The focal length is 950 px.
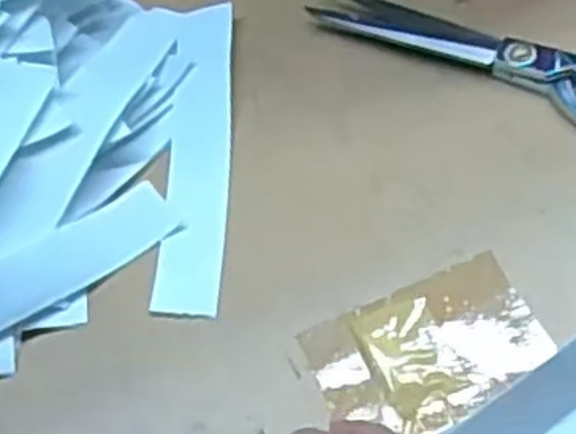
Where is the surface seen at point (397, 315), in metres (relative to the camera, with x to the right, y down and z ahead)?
(0.050, 0.045, 0.431)

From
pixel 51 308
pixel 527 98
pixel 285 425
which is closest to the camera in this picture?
pixel 285 425

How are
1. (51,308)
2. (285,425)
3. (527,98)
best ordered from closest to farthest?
(285,425), (51,308), (527,98)

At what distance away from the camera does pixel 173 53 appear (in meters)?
0.541

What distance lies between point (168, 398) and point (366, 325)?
0.308ft

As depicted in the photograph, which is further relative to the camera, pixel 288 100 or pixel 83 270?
pixel 288 100

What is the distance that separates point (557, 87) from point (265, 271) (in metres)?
0.184

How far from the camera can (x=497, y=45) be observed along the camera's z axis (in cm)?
51.9

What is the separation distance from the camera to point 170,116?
51.3cm

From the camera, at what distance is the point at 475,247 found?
0.454 m

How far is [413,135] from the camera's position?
0.499 metres

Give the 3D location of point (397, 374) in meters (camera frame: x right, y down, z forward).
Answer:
(0.048, 0.069, 0.412)

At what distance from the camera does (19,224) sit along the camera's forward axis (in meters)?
0.455

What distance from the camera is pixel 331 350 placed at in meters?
0.423

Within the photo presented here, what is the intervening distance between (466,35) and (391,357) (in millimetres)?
202

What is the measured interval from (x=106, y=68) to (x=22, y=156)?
7.7 cm

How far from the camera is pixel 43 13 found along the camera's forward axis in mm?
516

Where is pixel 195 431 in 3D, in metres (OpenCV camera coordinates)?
(-0.040, 0.092, 0.408)

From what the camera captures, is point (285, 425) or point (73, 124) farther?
point (73, 124)

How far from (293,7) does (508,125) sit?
0.149 meters

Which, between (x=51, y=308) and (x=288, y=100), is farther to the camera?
(x=288, y=100)

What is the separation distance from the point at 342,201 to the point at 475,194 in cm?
6.6

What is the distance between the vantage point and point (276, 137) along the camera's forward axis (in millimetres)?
506
